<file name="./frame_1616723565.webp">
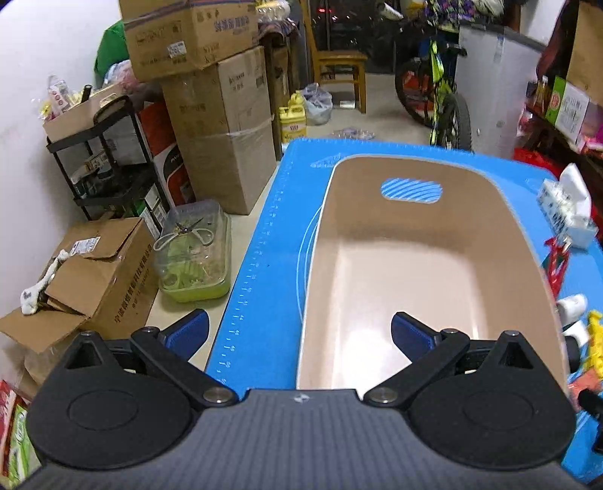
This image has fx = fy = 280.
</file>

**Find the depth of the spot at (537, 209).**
401 mm.

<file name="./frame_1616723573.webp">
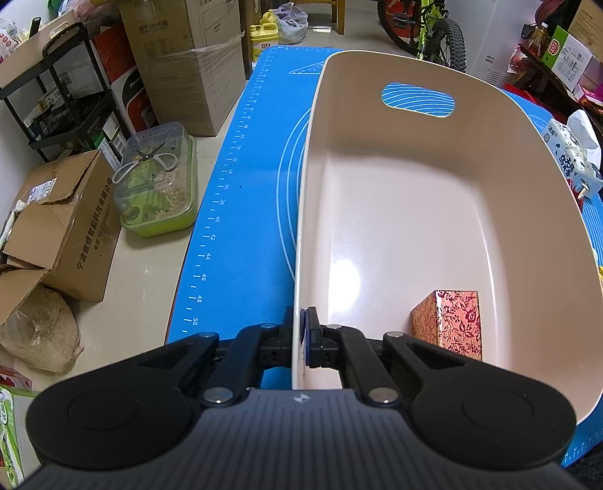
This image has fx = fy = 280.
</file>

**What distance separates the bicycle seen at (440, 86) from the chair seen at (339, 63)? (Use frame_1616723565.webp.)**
925 mm.

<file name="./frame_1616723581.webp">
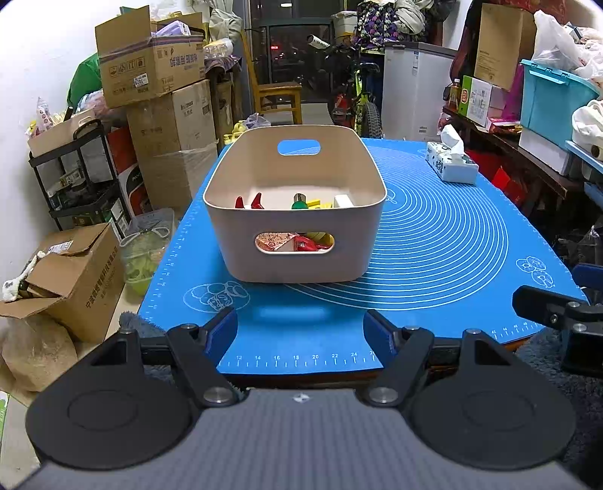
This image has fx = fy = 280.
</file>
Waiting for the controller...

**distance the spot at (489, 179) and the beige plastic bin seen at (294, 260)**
1241 mm.

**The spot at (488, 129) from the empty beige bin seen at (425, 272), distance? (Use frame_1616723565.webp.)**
1407 mm.

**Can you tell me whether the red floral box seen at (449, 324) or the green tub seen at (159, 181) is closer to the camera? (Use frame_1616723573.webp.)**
The red floral box.

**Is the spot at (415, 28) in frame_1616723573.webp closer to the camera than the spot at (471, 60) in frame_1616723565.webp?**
Yes.

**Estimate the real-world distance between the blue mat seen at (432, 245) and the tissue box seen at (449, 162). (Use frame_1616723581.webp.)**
255 mm.

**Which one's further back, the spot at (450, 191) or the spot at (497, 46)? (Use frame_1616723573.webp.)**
The spot at (497, 46).

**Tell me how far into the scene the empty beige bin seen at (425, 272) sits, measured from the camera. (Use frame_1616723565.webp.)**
332 mm.

